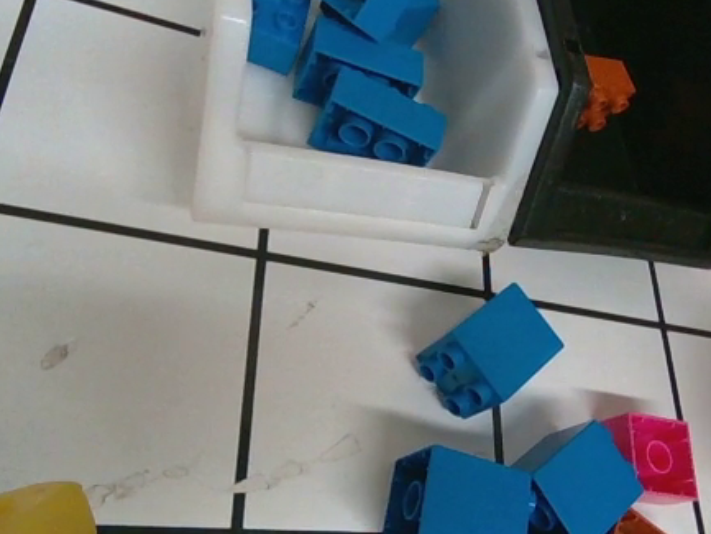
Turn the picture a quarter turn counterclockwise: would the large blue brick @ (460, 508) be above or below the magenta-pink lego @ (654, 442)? below
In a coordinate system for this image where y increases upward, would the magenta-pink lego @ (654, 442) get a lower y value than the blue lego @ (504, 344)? yes
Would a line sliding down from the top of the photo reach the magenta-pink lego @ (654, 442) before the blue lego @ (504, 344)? no
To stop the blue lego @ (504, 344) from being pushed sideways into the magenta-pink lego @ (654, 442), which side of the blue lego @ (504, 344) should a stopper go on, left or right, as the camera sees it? right
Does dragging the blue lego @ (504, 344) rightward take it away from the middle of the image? yes
